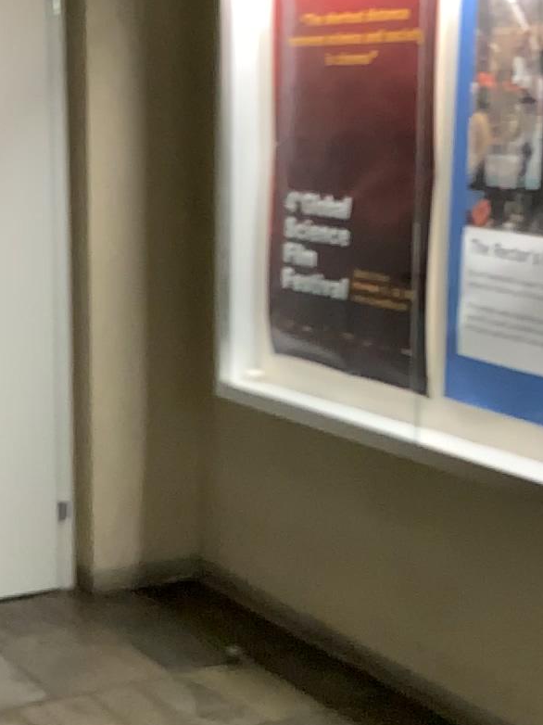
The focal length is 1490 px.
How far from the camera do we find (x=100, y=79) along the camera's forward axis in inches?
190

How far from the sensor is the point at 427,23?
3.74 m

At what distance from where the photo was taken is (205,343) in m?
4.97

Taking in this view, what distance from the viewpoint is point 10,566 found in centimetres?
499

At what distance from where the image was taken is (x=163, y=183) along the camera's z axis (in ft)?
16.1

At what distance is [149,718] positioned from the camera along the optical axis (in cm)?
397

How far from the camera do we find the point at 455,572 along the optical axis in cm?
385

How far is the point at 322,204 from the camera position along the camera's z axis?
4.21m

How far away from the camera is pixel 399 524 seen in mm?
4055
